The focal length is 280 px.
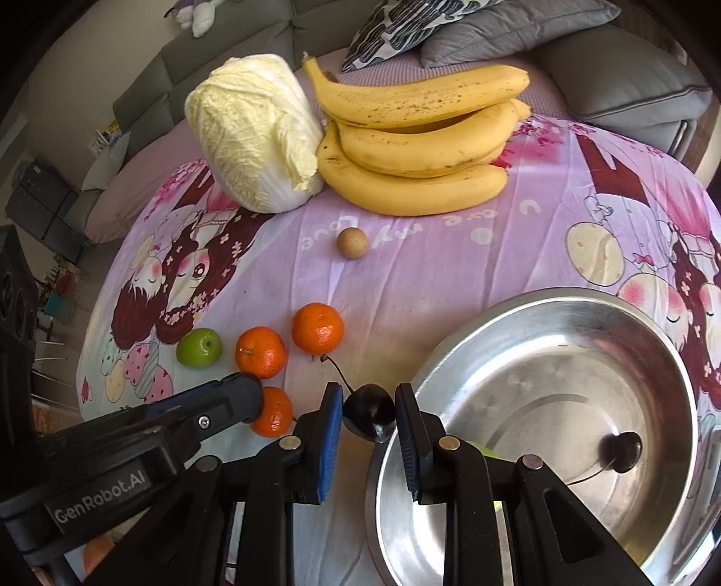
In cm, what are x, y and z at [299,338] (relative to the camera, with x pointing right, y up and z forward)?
(-4.5, -1.4, 18.3)

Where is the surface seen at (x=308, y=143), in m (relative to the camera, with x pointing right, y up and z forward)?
(-0.048, 0.146, 0.195)

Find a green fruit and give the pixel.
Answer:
(484, 449)

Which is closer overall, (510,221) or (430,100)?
(430,100)

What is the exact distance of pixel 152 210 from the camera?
398mm

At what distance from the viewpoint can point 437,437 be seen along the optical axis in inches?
3.31

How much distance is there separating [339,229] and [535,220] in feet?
0.550

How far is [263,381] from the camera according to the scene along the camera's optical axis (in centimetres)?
20.5

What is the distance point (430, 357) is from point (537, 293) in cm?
7.6

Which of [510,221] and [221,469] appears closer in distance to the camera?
[221,469]

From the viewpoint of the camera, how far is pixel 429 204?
20.9cm

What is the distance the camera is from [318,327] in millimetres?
180

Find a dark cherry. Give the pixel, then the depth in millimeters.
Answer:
(370,416), 119 millimeters

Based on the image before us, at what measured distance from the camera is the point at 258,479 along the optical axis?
61 millimetres

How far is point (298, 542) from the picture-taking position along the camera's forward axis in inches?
5.78

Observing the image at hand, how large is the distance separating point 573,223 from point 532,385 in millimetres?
140

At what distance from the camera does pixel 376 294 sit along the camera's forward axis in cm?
20.3

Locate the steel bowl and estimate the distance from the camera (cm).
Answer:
(495, 325), 14.5 cm

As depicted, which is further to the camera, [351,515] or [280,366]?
[280,366]

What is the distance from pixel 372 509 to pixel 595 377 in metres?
0.164
